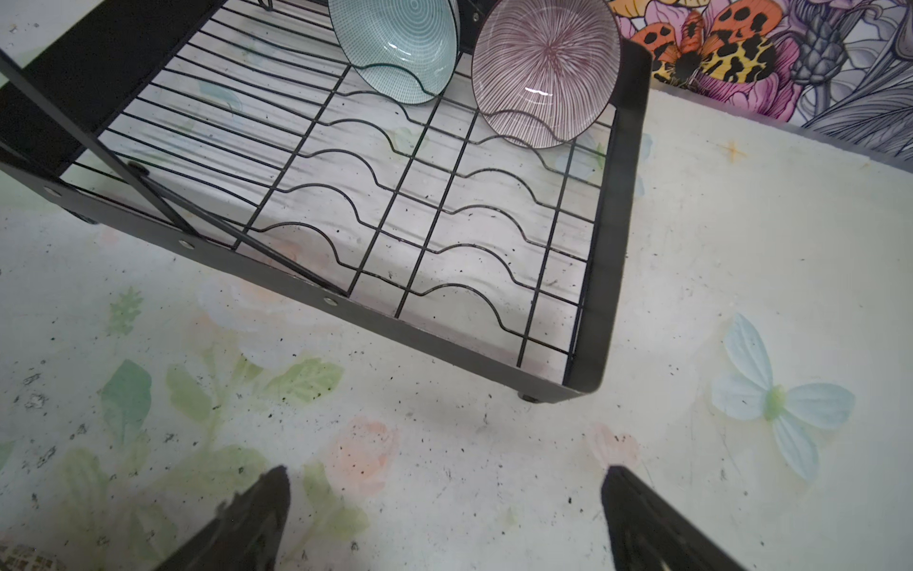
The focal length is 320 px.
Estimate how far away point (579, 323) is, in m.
0.228
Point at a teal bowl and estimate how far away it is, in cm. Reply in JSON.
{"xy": [395, 44], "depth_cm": 29.3}
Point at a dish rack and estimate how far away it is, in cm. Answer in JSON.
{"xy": [617, 248], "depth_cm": 20.4}
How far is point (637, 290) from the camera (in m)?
0.270
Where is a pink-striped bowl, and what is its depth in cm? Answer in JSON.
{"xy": [543, 74], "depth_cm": 28.7}
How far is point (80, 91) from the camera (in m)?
0.239
